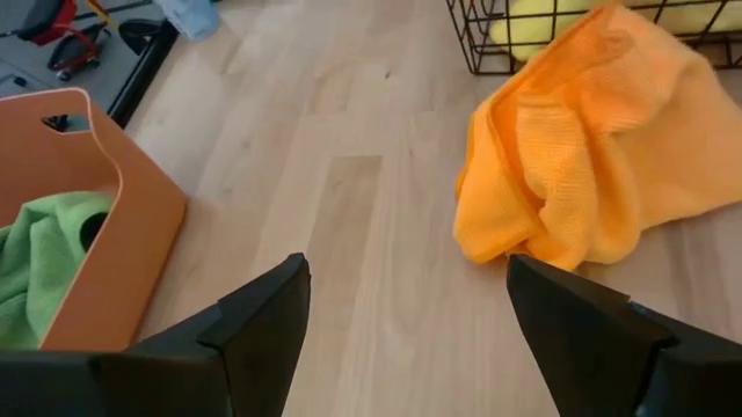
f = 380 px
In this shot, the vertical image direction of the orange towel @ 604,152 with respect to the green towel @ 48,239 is up.
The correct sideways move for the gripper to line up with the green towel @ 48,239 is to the left.
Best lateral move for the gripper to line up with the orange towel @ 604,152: right.
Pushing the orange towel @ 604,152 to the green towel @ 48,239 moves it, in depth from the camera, farther
